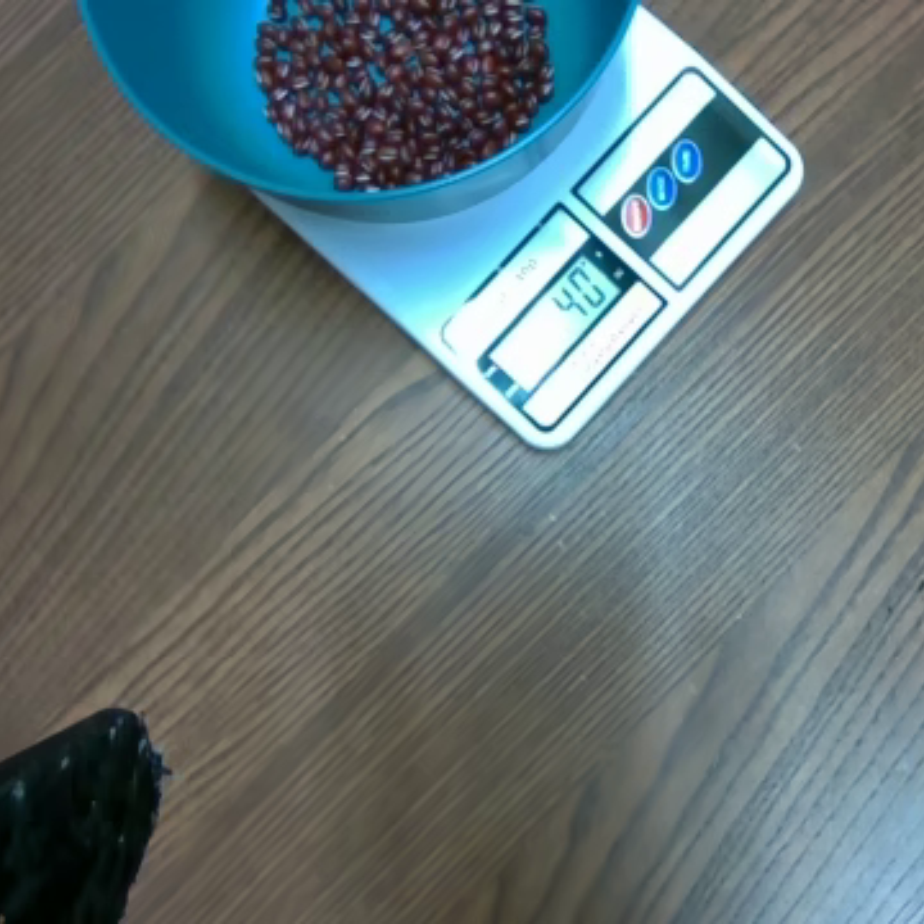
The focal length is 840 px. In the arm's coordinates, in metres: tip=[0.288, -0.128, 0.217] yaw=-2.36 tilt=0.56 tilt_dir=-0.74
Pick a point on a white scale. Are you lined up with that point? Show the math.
White scale: at (540, 286)
Going straight down, the gripper lands at: (575, 615)
Error right in the image ≈ -0.015 m
Error up in the image ≈ 0.122 m
Image right, in the arm's axes = (cos(yaw), sin(yaw)) = (cos(-2.36), sin(-2.36)) = (-0.710, -0.704)
Image up, in the arm's axes = (-sin(yaw), cos(yaw)) = (0.704, -0.710)
Move = error right × image right + error up × image up = -0.015 × (-0.710, -0.704) + 0.122 × (0.704, -0.710) = (0.097, -0.076) m
Goal = tip + move = (0.288, -0.128) + (0.097, -0.076) = (0.385, -0.204) m
Length of the move = √(0.097² + (-0.076)²) = 0.123 m
Lined up (within 0.02 m)? 0.123 ≥ 0.02, so no
